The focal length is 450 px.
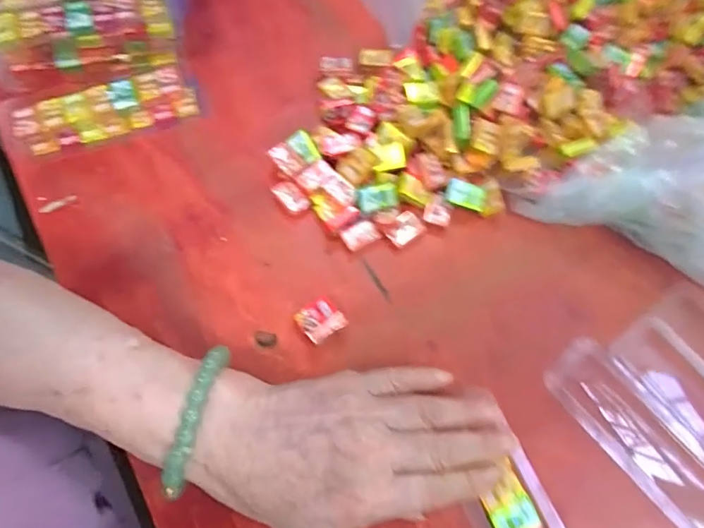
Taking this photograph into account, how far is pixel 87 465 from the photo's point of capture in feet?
0.932

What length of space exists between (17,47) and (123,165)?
0.110m

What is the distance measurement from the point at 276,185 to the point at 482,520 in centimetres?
24.7

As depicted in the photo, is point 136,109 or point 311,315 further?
point 136,109

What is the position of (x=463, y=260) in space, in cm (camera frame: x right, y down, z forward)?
(7.8, -0.3, 31.2)

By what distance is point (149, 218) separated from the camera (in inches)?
12.47

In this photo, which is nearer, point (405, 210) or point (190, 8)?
point (405, 210)

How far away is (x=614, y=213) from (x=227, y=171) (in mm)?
272

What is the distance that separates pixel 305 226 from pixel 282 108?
4.22 inches

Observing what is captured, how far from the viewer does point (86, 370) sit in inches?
8.81

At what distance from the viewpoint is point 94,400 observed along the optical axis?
0.223m

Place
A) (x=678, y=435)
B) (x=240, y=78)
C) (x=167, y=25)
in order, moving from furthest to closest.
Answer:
(x=240, y=78) → (x=167, y=25) → (x=678, y=435)

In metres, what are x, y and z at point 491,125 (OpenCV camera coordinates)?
(0.097, -0.097, 0.314)

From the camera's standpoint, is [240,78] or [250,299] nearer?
[250,299]

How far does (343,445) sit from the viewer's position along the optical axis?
0.729ft

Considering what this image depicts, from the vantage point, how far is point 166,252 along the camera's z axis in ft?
1.008

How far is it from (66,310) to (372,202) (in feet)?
0.636

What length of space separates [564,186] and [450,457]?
0.194 metres

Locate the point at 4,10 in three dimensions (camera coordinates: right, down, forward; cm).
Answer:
(-25.0, -18.2, 32.3)

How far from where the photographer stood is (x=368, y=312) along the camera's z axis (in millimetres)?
303

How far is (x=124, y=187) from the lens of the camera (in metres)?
0.323

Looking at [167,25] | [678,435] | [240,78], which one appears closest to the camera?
[678,435]

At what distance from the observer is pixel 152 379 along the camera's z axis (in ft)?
0.752
